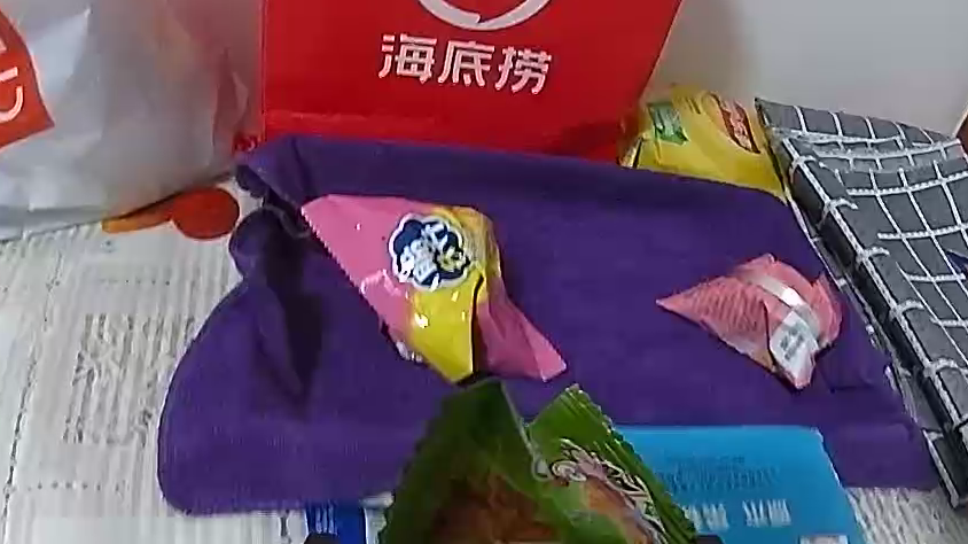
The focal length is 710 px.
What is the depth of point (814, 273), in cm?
40.2
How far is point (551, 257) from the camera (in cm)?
40.3
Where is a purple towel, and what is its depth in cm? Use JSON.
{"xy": [291, 398], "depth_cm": 28.5}
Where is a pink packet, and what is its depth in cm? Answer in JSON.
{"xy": [763, 311], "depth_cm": 35.9}
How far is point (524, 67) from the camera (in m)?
0.37
